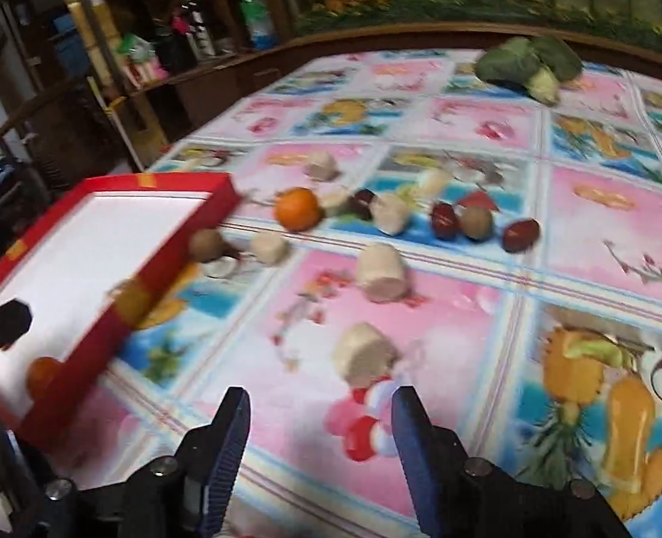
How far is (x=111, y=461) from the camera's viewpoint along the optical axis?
15.1 cm

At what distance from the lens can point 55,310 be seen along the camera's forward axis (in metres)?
0.255

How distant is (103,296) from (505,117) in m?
0.418

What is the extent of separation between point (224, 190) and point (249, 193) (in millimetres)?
35

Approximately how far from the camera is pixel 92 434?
0.544ft

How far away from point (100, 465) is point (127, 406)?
0.039 metres

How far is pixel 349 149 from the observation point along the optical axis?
340mm

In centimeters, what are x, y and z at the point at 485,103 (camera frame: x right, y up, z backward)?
(18.0, 19.7, -37.6)

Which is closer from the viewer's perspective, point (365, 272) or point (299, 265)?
point (365, 272)

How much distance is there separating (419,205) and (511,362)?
0.136m

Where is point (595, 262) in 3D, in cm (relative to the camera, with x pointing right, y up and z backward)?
(15.8, 0.8, -18.0)

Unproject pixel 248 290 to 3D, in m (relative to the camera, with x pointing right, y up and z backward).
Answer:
(-0.052, -0.013, -0.228)

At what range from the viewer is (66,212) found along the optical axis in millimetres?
378

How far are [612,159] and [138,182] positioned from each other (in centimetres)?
47.6

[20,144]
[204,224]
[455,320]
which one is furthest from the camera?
[20,144]

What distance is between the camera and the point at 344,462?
0.135 meters

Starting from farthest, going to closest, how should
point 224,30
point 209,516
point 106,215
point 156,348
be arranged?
1. point 224,30
2. point 106,215
3. point 156,348
4. point 209,516

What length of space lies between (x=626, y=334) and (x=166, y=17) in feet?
8.023

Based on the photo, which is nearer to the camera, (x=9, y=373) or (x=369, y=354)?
(x=369, y=354)

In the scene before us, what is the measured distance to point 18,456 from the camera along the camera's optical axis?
157mm

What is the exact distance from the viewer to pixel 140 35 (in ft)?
5.391

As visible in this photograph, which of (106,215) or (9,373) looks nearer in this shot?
(9,373)

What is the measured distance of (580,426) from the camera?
0.391ft
